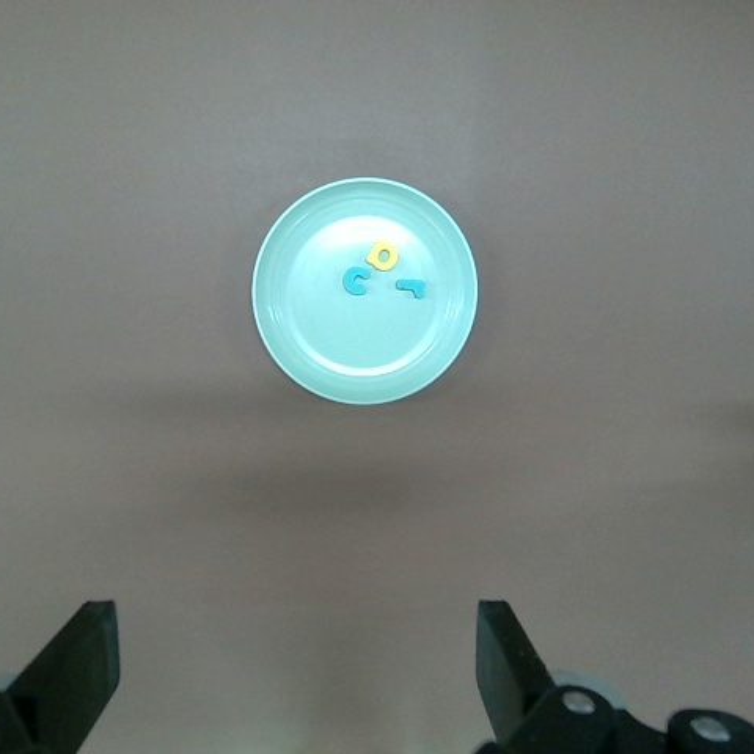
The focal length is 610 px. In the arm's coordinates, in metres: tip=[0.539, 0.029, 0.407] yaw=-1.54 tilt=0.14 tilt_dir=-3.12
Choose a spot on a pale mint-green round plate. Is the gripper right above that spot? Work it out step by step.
Pale mint-green round plate: pixel (366, 270)
Where the gripper would land: (327, 351)
Error right in the picture: about 0.037 m
Error up in the picture: about 0.073 m
Picture right, in the arm's axes = (cos(yaw), sin(yaw)) = (cos(-1.54), sin(-1.54)) = (0.031, -1.000)
Picture up, in the arm's axes = (-sin(yaw), cos(yaw)) = (1.000, 0.031)
Move = error right * picture right + error up * picture up = 0.037 * (0.031, -1.000) + 0.073 * (1.000, 0.031) = (0.074, -0.035) m
Goal = tip + move = (0.539, 0.029) + (0.074, -0.035) = (0.613, -0.006) m
Distance to move = sqrt(0.074^2 + (-0.035)^2) = 0.082 m
Lined up (within 0.02 m)? 0.082 >= 0.02, so no
